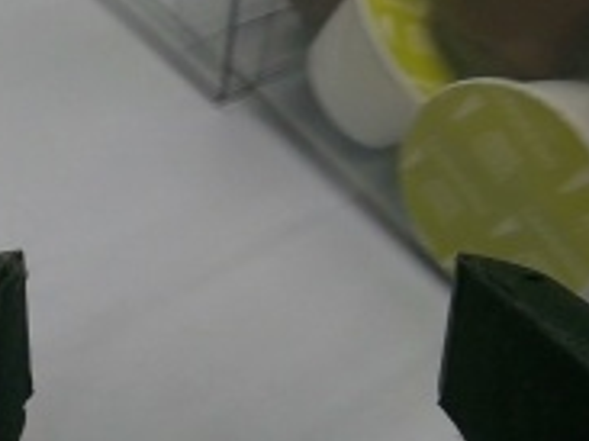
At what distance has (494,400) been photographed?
95 mm

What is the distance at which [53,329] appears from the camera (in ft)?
0.607

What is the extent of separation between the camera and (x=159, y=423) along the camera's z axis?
177 millimetres

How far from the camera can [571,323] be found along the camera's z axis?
8.8cm

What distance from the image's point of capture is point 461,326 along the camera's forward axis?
10.6 centimetres

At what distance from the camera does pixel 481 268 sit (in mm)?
103

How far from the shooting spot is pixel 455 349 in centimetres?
10.8

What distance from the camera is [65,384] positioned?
17.3 centimetres
